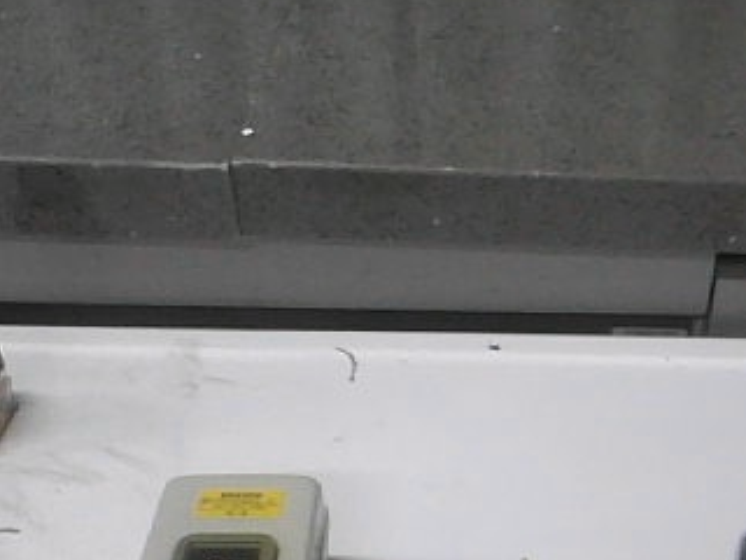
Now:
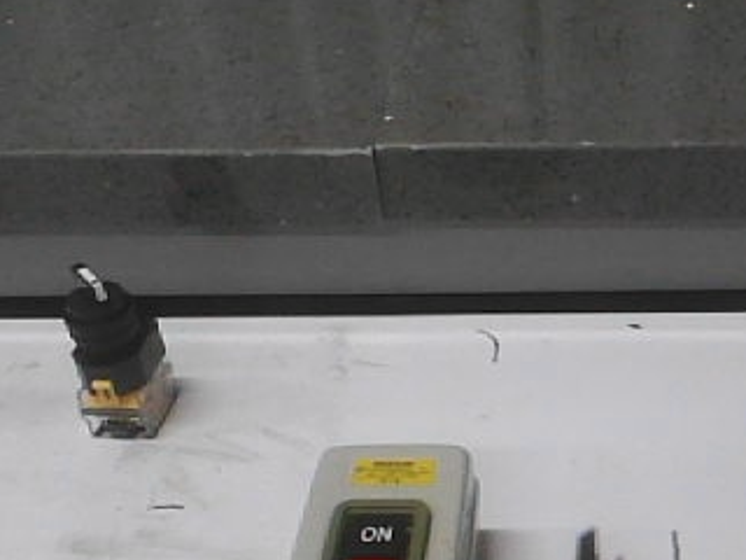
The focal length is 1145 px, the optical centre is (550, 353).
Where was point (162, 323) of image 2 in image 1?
[1, 334]
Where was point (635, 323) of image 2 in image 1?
[494, 344]
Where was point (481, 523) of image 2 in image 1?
[331, 555]
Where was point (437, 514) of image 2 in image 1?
[283, 549]
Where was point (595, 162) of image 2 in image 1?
[457, 187]
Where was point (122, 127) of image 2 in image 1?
out of view
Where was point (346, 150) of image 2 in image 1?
[200, 164]
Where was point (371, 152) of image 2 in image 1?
[227, 168]
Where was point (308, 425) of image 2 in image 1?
[156, 445]
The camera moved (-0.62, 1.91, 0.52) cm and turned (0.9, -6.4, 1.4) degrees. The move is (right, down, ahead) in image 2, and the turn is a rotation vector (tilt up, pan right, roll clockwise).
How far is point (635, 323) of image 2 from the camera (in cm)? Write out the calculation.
Same point in image 1: (494, 344)
Lens distortion: small
Corrected for the turn = (494, 344) rotated by (-0.9, 6.4, -1.4) degrees = (622, 362)
Shift in y = 362 − 323 = 39 px
Pixels from centre = 362 − 353 = 9 px
Depth = (focal length × move down − pixels from centre × move ahead) / shift = (1145 × 1.91 − 9 × 0.52) / 39 = (2186.95 − 4.68) / 39 = 2182.27 / 39 = 56.0 cm
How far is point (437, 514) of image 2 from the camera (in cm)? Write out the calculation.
Same point in image 1: (283, 549)
Lens distortion: small
Corrected for the turn = (283, 549) rotated by (-0.9, 6.4, -1.4) degrees = (419, 568)
Shift in y = 568 − 514 = 54 px
Pixels from centre = 568 − 353 = 215 px
Depth = (focal length × move down − pixels from centre × move ahead) / shift = (1145 × 1.91 − 215 × 0.52) / 54 = (2186.95 − 111.8) / 54 = 2075.15 / 54 = 38.4 cm
